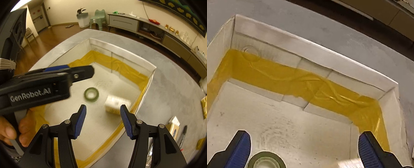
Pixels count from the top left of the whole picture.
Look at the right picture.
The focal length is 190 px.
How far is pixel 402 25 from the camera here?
4.910 ft

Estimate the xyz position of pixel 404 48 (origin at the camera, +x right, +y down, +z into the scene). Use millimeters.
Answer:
(990, -367, 1786)

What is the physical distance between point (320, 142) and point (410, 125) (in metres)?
0.24

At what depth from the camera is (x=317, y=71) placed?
0.778ft

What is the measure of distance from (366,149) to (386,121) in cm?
14.1

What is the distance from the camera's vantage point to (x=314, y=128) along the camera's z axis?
288 mm

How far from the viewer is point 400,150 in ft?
0.62

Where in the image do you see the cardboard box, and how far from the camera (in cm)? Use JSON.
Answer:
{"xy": [314, 54], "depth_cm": 21.6}

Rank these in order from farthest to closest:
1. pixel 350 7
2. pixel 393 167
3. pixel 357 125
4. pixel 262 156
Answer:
pixel 350 7 > pixel 357 125 > pixel 262 156 > pixel 393 167

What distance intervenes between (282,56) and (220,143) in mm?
138

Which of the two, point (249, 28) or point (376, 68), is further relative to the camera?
point (376, 68)

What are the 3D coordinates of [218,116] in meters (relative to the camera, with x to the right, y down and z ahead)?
(-0.126, 0.045, 0.236)

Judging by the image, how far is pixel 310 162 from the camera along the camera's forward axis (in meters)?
0.25

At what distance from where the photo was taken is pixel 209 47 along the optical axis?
15.7cm

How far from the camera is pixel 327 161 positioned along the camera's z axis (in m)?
0.26

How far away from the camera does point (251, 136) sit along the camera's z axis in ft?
0.79

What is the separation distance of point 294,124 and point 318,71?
93 mm

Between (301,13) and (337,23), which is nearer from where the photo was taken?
(301,13)
